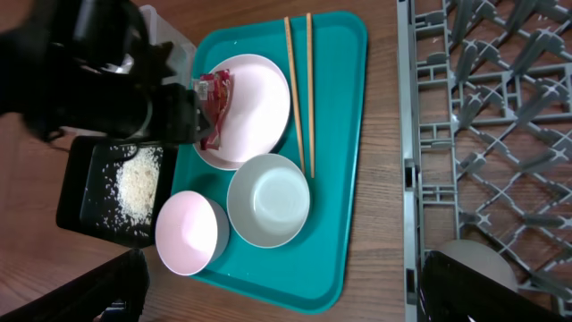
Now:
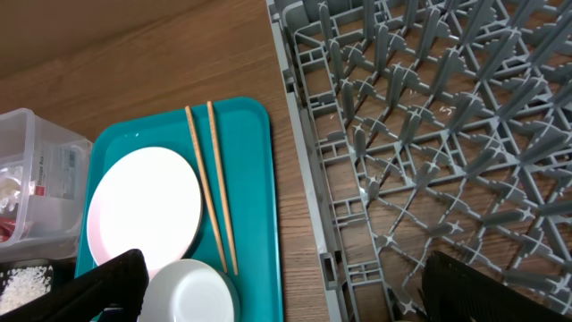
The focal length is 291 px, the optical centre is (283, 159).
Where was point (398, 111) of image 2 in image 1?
[517, 39]
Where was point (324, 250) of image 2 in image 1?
[410, 157]
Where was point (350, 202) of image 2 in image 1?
[438, 128]
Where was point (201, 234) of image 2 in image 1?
[285, 138]
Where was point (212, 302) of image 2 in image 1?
[288, 197]
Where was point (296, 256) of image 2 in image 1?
[371, 170]
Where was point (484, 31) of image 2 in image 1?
out of view
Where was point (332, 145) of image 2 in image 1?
[431, 68]
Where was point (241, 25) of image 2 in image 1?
out of view
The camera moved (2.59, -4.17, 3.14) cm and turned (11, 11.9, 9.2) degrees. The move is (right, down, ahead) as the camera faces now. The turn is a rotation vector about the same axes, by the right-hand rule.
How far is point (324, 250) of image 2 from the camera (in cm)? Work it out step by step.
Same point in image 1: (410, 157)
Lens distortion: small
With the camera's turn undone = (410, 157) rotated by (-11, -11.9, -9.2) degrees = (347, 197)
Disparity in y = 197 - 250 = -53 px
Pixels from centre = 197 - 159 = 38 px
Depth = (focal length × move down - pixels from centre × move ahead) / disparity = (291 × (-4.17) - 38 × 3.14) / (-53) = (-1213.47 - 119.32) / (-53) = -1332.79 / (-53) = 25.1 cm
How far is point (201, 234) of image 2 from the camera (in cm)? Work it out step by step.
Same point in image 1: (285, 138)
Lens distortion: small
With the camera's turn undone = (285, 138) rotated by (-11, -11.9, -9.2) degrees = (225, 199)
Disparity in y = 199 - 234 = -35 px
Pixels from centre = 199 - 159 = 40 px
Depth = (focal length × move down - pixels from centre × move ahead) / disparity = (291 × (-4.17) - 40 × 3.14) / (-35) = (-1213.47 - 125.6) / (-35) = -1339.07 / (-35) = 38.3 cm
